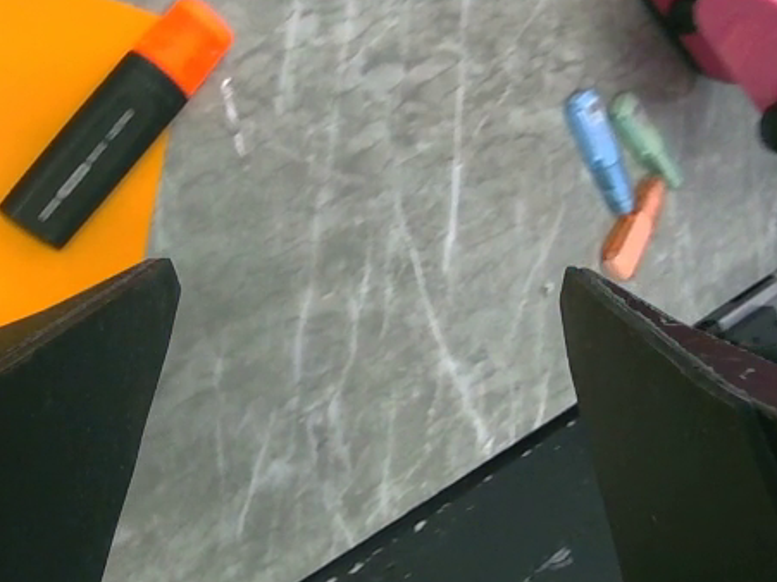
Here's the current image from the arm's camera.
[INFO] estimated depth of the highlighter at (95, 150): 0.232 m
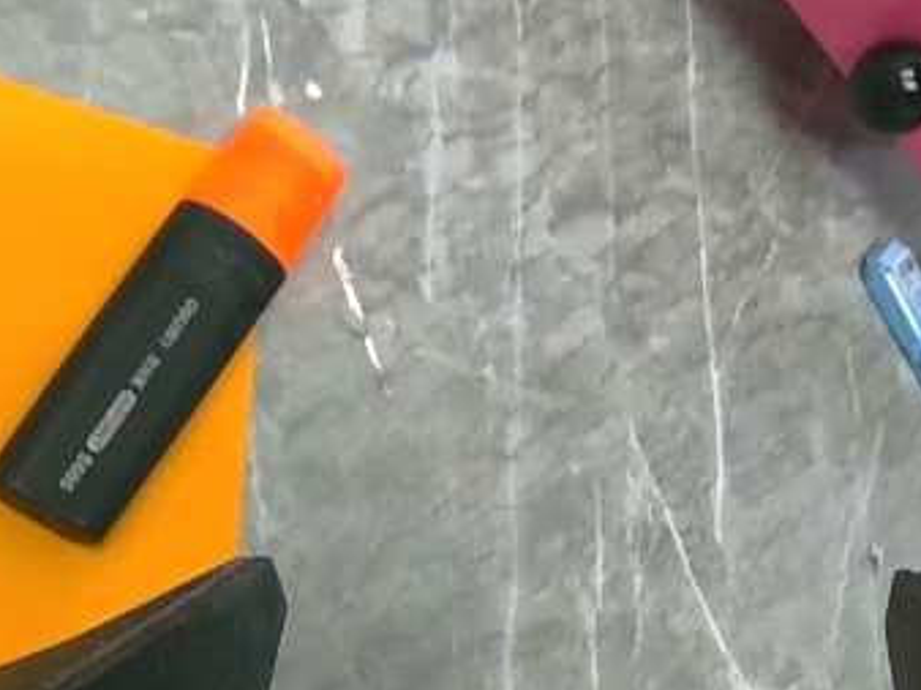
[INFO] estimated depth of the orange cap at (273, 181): 0.240 m
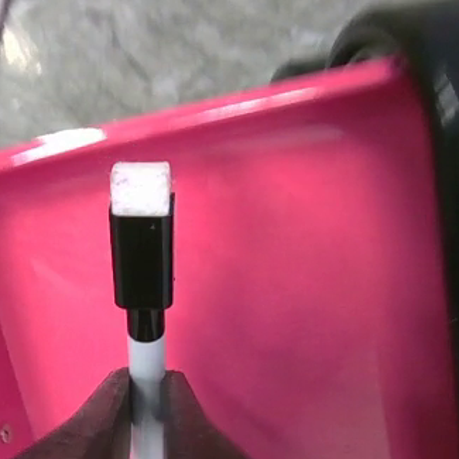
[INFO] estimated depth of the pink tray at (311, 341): 0.179 m
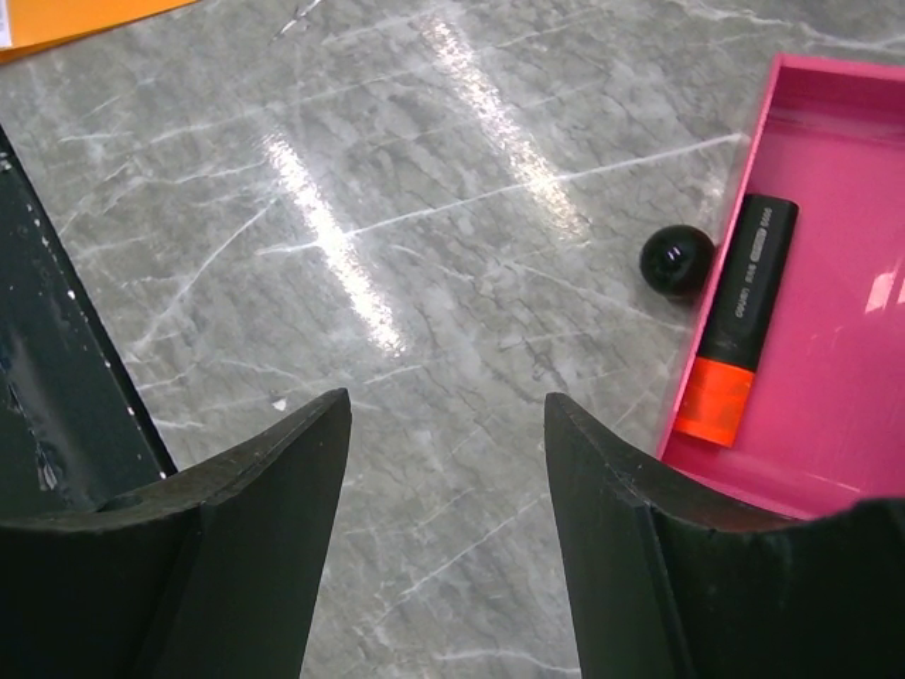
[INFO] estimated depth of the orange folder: 0.332 m
